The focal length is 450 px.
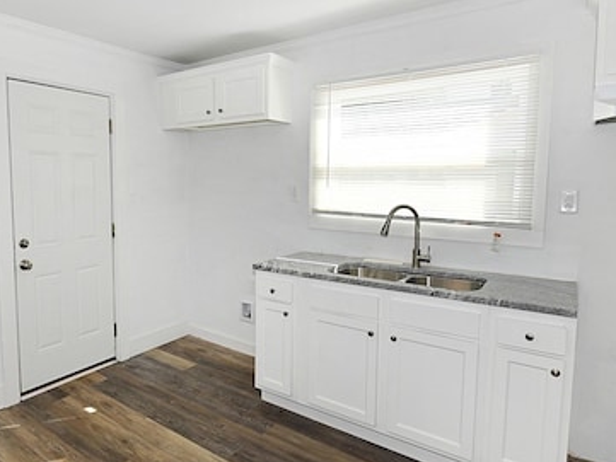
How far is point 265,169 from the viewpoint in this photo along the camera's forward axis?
138 inches

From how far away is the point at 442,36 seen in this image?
2819 mm

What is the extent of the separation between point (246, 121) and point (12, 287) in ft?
6.32

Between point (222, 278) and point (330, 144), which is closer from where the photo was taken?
point (330, 144)

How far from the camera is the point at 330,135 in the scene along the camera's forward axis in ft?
10.6

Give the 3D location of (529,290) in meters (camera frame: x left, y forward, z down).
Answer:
(-1.03, 2.43, 0.28)

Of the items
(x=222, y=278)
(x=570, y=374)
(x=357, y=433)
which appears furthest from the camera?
(x=222, y=278)

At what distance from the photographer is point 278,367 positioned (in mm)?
2867

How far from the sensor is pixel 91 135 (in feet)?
9.98

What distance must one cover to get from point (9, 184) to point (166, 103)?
1.41 m

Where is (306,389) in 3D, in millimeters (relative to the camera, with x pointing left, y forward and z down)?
(38, 2786, 941)

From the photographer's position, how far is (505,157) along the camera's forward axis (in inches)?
108

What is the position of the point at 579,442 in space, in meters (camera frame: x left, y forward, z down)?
(-1.35, 2.69, 1.08)

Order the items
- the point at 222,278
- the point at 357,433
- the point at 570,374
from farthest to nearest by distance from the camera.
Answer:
the point at 222,278, the point at 357,433, the point at 570,374

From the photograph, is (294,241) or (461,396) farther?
(294,241)

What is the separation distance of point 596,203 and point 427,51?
1.21 meters

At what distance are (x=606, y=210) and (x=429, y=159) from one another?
0.88 meters

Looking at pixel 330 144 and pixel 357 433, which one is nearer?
pixel 357 433

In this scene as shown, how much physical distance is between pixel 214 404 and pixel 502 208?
2082 mm

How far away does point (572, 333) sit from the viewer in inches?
84.1

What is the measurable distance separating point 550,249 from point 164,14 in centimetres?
253

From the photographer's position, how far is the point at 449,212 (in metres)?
2.90

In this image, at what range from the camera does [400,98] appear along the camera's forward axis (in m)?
2.97
